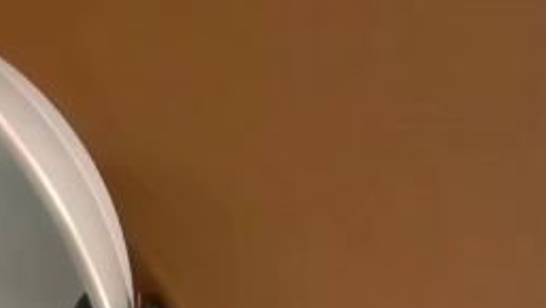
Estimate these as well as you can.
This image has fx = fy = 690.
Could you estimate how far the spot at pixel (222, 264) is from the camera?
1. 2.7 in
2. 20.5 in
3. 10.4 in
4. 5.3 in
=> 2
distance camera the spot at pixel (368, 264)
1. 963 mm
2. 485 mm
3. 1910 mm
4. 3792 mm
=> 2
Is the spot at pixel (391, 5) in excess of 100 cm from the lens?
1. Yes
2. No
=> 2
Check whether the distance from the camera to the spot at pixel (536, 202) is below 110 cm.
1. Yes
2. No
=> 1
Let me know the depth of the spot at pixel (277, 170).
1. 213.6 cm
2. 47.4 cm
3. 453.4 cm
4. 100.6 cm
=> 2
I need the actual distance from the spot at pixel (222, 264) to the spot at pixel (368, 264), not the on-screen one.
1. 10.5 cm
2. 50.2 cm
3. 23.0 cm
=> 1
